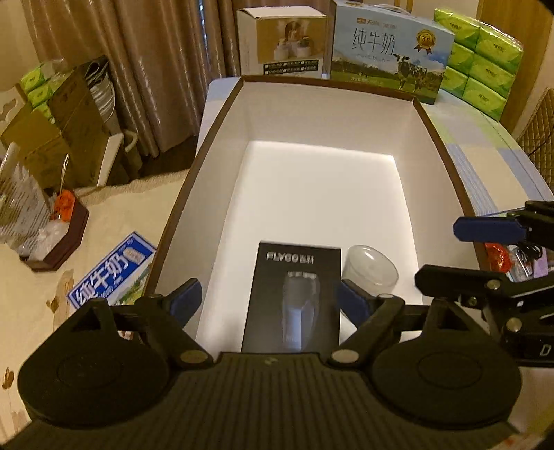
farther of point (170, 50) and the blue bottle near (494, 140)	blue bottle not found
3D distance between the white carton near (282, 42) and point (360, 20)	18 cm
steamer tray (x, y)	not found
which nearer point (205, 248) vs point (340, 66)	point (205, 248)
